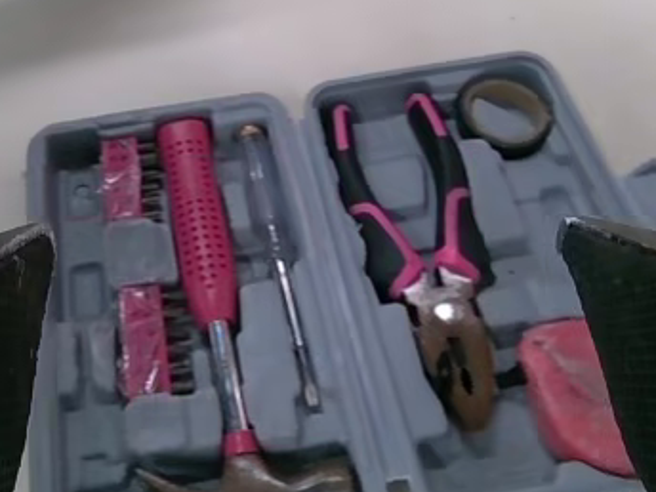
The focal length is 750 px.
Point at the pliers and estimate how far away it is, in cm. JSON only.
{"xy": [451, 328], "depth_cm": 28.3}
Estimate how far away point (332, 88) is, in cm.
34.9
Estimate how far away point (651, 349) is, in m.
0.08
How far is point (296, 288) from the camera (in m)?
0.30
